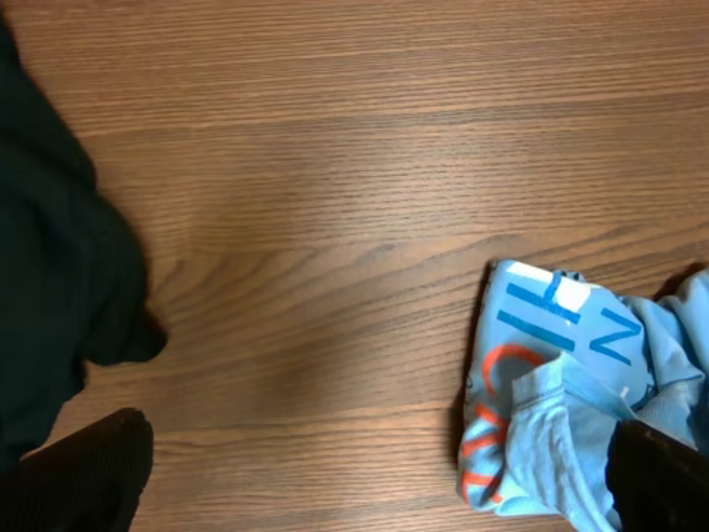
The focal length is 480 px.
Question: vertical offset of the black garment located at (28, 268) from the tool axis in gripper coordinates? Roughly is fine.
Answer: It's 59 millimeters down in the gripper's frame.

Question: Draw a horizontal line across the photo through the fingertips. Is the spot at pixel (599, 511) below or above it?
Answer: The spot at pixel (599, 511) appears below the fingertips in the photo.

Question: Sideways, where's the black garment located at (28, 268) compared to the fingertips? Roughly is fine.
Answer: 221 millimeters to the left, approximately.

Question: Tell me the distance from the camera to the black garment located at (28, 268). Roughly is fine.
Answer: Somewhere near 296 millimeters.

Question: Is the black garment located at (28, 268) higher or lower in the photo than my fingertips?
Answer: The black garment located at (28, 268) is higher in the photo.

